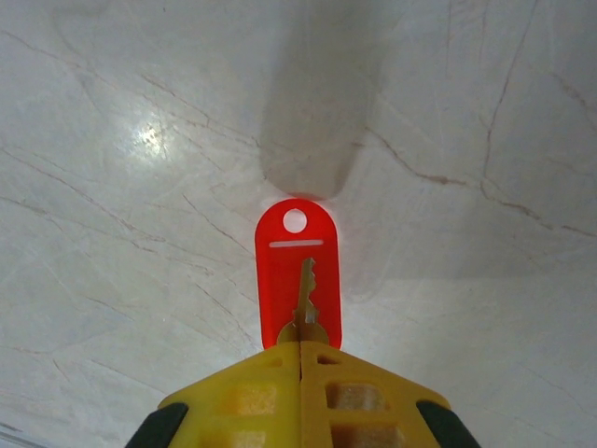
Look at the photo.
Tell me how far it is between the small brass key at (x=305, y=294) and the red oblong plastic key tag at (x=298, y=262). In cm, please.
0.9 centimeters
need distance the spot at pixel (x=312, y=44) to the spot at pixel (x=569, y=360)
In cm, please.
13.2 centimeters
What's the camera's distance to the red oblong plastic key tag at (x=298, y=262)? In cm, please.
10.5 centimeters
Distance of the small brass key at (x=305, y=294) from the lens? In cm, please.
10.5 centimeters
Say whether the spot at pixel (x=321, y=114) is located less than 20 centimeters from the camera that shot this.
yes
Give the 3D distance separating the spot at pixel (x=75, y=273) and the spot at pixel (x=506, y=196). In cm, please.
13.4 centimeters
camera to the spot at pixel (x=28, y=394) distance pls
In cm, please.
17.3 centimeters
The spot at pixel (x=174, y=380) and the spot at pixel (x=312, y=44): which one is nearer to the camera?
the spot at pixel (x=312, y=44)
